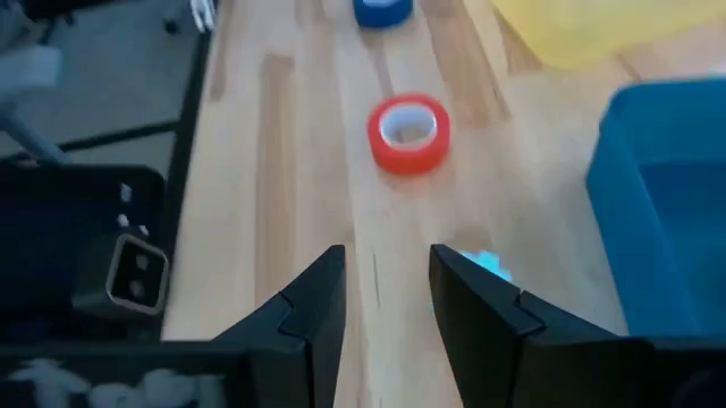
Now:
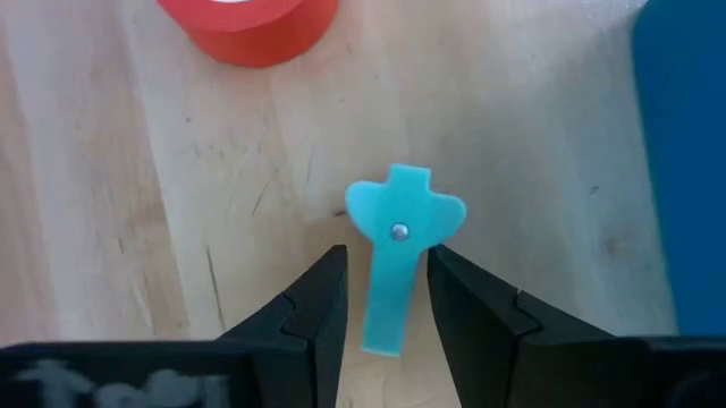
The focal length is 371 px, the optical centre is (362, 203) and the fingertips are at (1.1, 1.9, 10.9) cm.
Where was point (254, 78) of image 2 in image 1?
[405, 183]
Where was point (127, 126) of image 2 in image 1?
[342, 197]
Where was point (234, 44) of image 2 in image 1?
[395, 164]
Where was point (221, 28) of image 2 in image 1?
[389, 156]
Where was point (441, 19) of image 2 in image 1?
[496, 163]
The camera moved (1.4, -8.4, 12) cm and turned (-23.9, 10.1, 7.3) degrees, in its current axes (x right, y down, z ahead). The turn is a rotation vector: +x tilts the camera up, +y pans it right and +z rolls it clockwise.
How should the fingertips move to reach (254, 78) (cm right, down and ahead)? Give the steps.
Same point in image 1: (405, 183)
Lens distortion: small
With the camera's turn undone = (405, 183) rotated by (23.9, -10.1, -7.3) degrees = (326, 13)
Parallax in x = 326 − 254 = 72 px
Pixels from centre = 326 − 362 = -36 px
Depth = (focal length × move right − pixels from centre × move ahead) / parallax = (371 × 1.4 − (-36) × 12) / 72 = (519.4 − (-432)) / 72 = 951.4 / 72 = 13.2 cm
Right of the camera = (x − centre x) × depth / focal length = (254 − 362) × 13.2 / 371 = -3.8 cm
Down from the camera = (y − centre y) × depth / focal length = (78 − 203) × 13.2 / 371 = -4.4 cm
From the fingertips = (right, down, depth) − fingertips = (-3.8, -4.4, 13.2) − (1.1, 1.9, 10.9) = (-4.9, -6.3, 2.3) cm
Between the fingers? no
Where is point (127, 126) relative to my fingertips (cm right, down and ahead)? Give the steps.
Same point in image 1: (342, 197)
Lens distortion: small
With the camera's turn undone = (342, 197) rotated by (23.9, -10.1, -7.3) degrees = (257, 37)
Parallax in x = 257 − 127 = 130 px
Pixels from centre = 257 − 362 = -105 px
Depth = (focal length × move right − pixels from centre × move ahead) / parallax = (371 × 1.4 − (-105) × 12) / 130 = (519.4 − (-1260)) / 130 = 1779.4 / 130 = 13.7 cm
Right of the camera = (x − centre x) × depth / focal length = (127 − 362) × 13.7 / 371 = -8.7 cm
Down from the camera = (y − centre y) × depth / focal length = (126 − 203) × 13.7 / 371 = -2.8 cm
From the fingertips = (right, down, depth) − fingertips = (-8.7, -2.8, 13.7) − (1.1, 1.9, 10.9) = (-9.8, -4.7, 2.8) cm
Between the fingers? no
